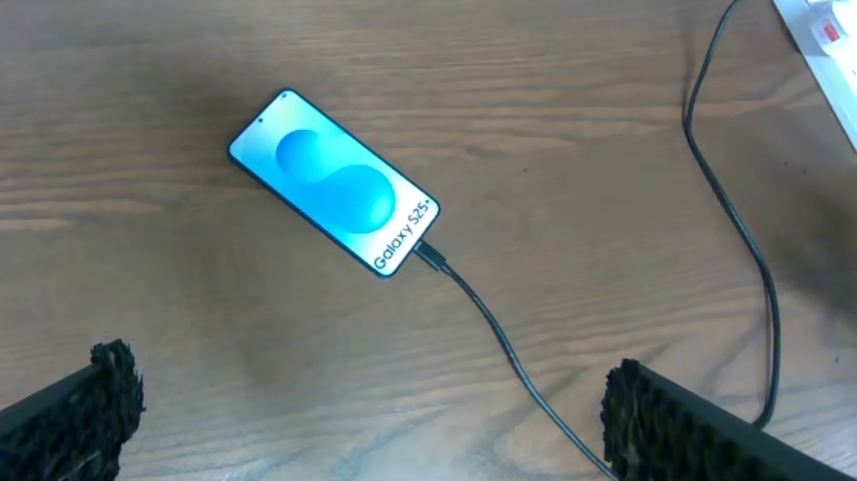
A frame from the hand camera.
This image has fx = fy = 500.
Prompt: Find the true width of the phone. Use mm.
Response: Roughly 73 mm.

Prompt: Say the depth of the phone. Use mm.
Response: Looks like 374 mm.

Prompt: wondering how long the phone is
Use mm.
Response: around 153 mm

